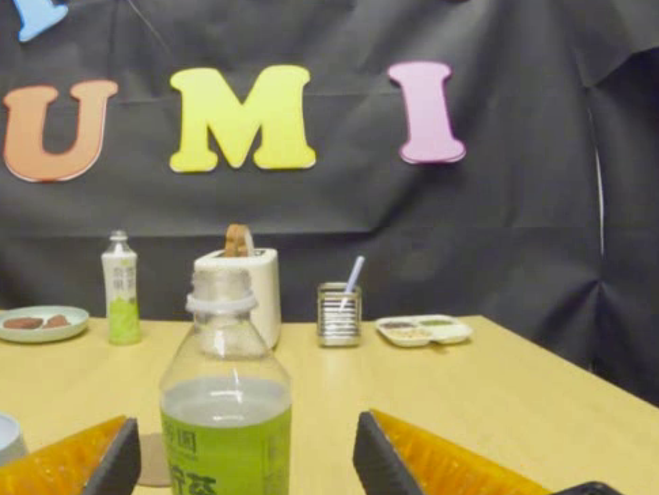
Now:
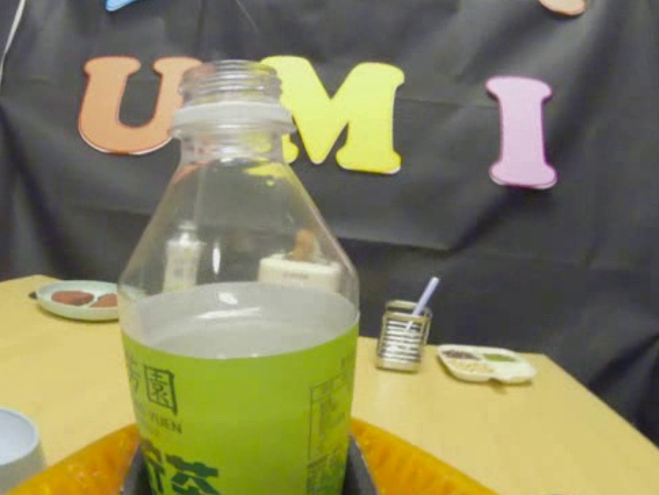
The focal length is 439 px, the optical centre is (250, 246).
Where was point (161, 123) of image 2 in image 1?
[83, 148]
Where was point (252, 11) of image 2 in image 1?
[159, 28]
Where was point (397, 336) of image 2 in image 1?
[334, 314]
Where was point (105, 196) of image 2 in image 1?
[38, 224]
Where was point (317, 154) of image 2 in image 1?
[235, 158]
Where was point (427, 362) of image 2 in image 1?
[367, 335]
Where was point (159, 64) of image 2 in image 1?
[76, 90]
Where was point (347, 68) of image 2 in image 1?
[255, 73]
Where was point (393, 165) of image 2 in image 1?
[308, 159]
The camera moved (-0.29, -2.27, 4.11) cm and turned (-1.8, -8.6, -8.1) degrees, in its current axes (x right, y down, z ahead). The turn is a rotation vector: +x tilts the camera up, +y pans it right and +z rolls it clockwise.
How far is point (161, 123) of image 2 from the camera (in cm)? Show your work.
Same point in image 1: (83, 148)
Lens distortion: too large to triangulate
Depth: about 97.7 cm
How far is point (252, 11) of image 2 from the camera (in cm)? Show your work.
Same point in image 1: (159, 28)
Lens distortion: too large to triangulate
Depth: about 92.2 cm
